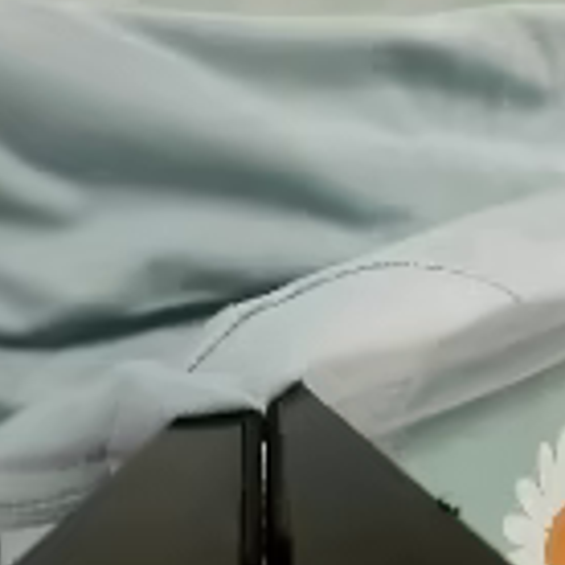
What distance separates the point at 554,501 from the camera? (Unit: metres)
I'd say 0.495 metres.
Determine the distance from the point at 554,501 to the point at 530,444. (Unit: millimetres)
Just about 42 millimetres.
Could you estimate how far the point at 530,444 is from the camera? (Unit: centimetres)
Approximately 47.5 centimetres.
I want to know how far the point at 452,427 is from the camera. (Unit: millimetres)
The point at 452,427 sits about 435 millimetres away.
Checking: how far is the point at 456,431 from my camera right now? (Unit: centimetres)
It's roughly 43.7 centimetres from the lens.
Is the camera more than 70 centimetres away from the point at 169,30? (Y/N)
N
